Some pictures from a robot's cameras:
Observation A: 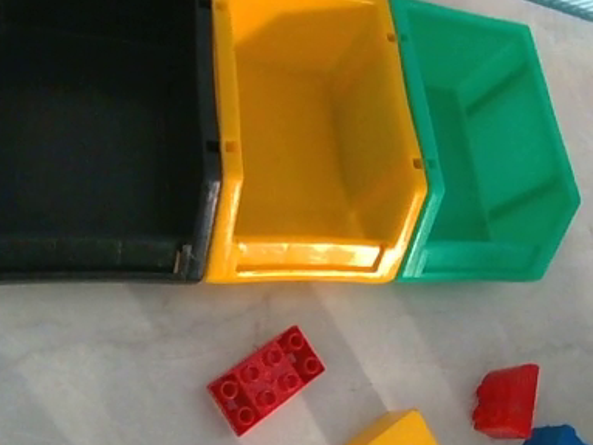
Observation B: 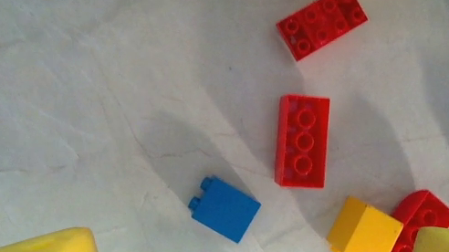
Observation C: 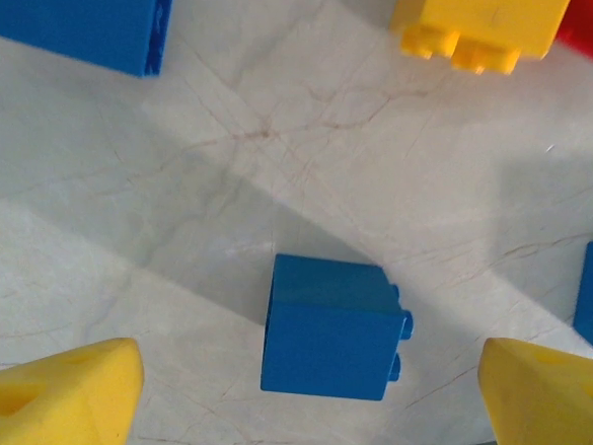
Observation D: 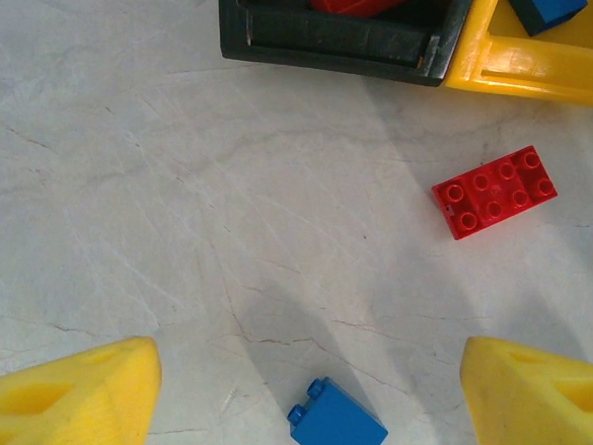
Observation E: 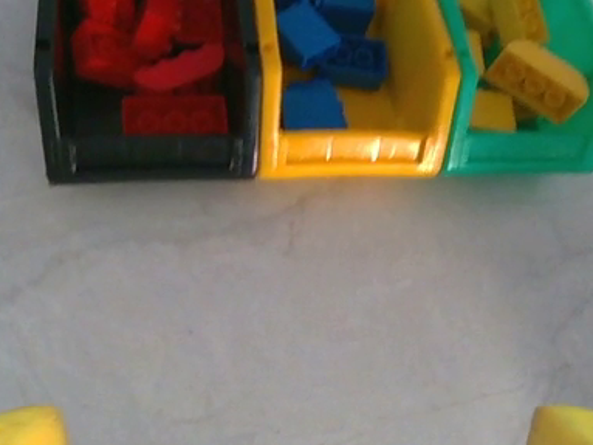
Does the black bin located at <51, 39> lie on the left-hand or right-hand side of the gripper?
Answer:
left
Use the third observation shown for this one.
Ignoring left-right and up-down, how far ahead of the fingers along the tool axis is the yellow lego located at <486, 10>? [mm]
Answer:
30
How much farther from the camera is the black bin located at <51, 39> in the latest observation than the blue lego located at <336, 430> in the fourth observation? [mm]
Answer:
125
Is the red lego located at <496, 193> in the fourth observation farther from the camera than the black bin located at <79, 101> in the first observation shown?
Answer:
No.
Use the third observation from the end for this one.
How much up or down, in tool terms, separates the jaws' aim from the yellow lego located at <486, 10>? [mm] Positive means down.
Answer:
-74
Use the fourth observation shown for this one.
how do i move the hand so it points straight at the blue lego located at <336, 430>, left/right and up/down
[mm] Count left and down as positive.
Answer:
[-14, 112]
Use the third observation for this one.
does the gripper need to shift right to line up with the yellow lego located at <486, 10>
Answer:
Yes.
